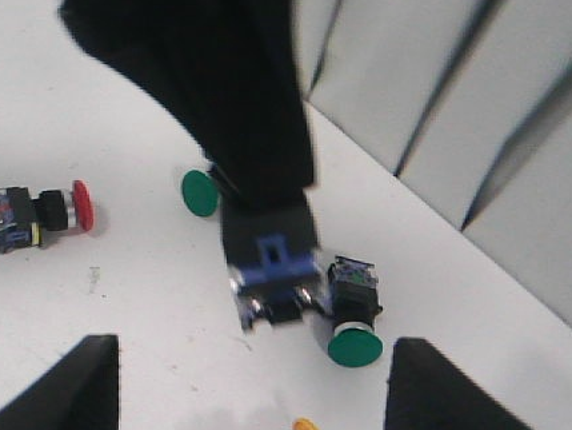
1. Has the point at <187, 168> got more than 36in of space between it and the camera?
No.
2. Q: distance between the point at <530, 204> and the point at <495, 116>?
Approx. 3.1in.
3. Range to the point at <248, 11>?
Approx. 6.7in.
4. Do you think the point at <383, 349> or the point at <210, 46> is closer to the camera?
The point at <210, 46>.
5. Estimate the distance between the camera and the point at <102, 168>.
Approx. 20.2in.
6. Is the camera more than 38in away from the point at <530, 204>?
No.
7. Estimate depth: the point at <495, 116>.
Approx. 21.0in.
